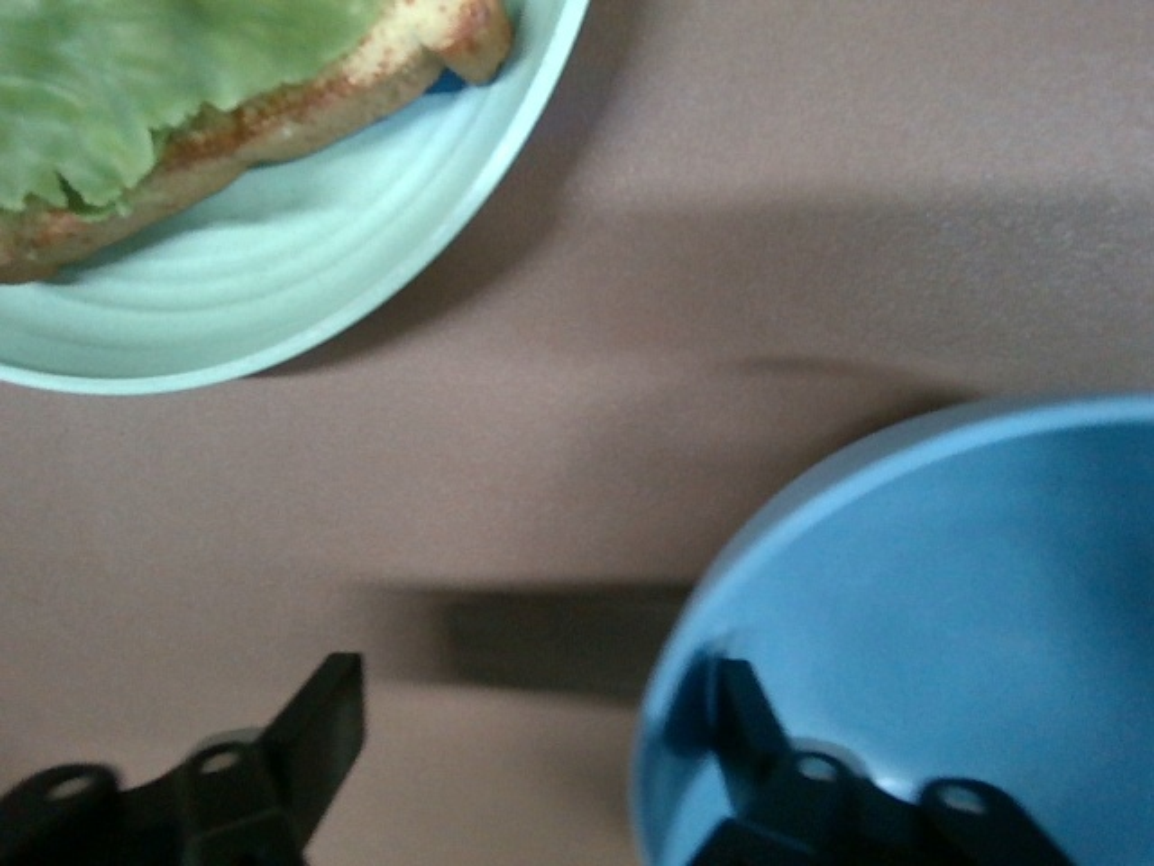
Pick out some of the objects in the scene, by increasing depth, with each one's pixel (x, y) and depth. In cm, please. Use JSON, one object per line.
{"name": "green lettuce leaf", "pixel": [89, 89], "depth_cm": 10.3}
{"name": "bread slice", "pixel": [412, 44], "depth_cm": 11.2}
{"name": "light green plate", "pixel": [267, 269], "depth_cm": 14.5}
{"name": "blue bowl", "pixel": [969, 590], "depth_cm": 14.8}

